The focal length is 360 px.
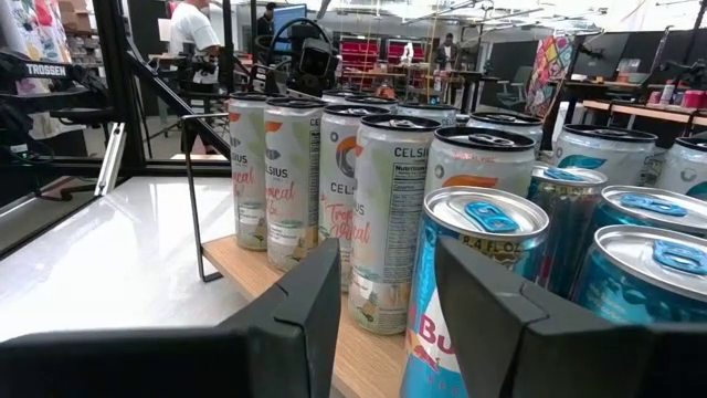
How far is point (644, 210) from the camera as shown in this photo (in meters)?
0.16

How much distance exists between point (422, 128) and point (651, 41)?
4.41 meters

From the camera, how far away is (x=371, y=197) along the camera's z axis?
227mm

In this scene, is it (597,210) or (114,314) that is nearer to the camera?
(597,210)

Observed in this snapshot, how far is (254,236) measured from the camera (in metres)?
0.36

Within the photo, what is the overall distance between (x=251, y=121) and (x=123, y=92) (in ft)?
1.57

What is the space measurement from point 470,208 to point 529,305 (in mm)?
92

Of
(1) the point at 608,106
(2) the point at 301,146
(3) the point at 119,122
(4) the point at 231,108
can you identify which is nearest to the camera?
(2) the point at 301,146

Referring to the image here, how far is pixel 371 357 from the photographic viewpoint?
233 millimetres

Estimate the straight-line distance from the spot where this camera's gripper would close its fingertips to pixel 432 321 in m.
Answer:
0.06

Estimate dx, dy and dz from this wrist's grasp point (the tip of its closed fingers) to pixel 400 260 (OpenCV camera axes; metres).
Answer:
(0.020, 0.022, 0.121)

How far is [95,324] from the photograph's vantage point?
31.3 centimetres

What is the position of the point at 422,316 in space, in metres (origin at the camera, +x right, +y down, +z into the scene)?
(0.030, 0.052, 0.155)

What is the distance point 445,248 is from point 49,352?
0.269 ft

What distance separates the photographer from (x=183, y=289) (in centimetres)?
37.0

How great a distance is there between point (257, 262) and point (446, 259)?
0.28 metres

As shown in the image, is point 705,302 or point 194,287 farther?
point 194,287

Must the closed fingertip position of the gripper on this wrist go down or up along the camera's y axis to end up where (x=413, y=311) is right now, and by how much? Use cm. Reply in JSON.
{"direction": "down", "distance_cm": 3.4}

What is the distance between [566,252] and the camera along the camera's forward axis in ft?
0.64

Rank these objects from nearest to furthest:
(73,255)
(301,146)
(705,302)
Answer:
(705,302) → (301,146) → (73,255)

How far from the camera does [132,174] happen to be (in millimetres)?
699

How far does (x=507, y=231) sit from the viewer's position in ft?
0.46

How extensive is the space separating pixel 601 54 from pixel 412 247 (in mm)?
4441

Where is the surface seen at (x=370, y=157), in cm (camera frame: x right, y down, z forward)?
(1.1, -2.4, 21.9)

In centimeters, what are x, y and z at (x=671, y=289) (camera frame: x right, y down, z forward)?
(10.3, 3.0, 11.4)

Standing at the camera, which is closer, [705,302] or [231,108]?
[705,302]

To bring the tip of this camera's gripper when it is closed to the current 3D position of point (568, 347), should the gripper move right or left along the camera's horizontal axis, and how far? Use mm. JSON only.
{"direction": "right", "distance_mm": 20}
